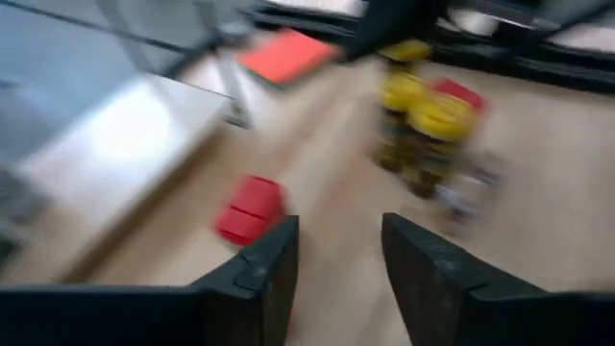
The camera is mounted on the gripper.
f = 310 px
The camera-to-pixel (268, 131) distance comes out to 45.3 cm.
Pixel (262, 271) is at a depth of 6.5 cm.
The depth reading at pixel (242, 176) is 40.5 cm.
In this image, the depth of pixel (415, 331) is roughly 8.0 cm.
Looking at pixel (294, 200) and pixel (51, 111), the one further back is pixel (51, 111).
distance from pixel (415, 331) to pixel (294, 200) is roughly 29.4 cm
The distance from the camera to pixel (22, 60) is 262.5 cm.
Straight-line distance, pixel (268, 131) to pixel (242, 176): 8.5 cm.
